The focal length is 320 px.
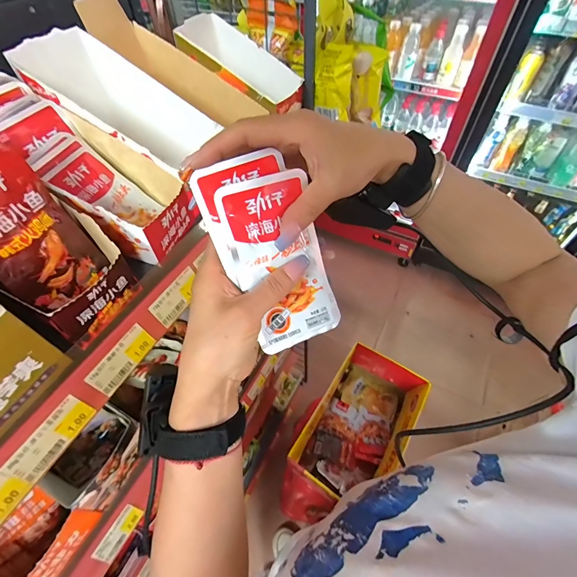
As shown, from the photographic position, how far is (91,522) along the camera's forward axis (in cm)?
37.9

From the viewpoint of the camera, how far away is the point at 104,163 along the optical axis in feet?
1.06

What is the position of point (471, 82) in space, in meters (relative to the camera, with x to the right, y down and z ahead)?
(0.739, -0.830, 1.275)

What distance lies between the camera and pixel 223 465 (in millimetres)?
229

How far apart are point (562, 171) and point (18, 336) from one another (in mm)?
1929

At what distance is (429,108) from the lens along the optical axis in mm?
1513

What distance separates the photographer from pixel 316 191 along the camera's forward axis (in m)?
0.22

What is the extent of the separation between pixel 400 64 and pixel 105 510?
5.836ft

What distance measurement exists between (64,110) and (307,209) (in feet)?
0.88

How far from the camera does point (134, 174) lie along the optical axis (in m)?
0.33

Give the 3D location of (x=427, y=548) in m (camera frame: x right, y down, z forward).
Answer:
(0.085, 0.158, 0.193)

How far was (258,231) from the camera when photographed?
0.23 meters

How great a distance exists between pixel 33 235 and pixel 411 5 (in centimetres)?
192.4

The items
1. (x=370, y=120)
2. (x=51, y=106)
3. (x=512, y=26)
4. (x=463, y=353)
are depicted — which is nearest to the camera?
(x=51, y=106)

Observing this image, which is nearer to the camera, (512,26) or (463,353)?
(512,26)

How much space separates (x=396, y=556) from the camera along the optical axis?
7.68 inches

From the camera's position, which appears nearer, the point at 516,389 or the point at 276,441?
the point at 276,441

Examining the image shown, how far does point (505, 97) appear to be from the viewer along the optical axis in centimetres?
130.8

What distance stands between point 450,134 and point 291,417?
1452 millimetres

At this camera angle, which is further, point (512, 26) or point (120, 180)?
point (512, 26)

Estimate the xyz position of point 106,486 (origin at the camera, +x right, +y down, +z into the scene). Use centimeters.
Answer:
(-21.1, 23.0, 36.7)

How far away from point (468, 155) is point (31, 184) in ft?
5.51

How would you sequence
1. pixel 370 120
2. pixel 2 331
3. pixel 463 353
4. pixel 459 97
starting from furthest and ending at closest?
pixel 463 353 → pixel 459 97 → pixel 370 120 → pixel 2 331
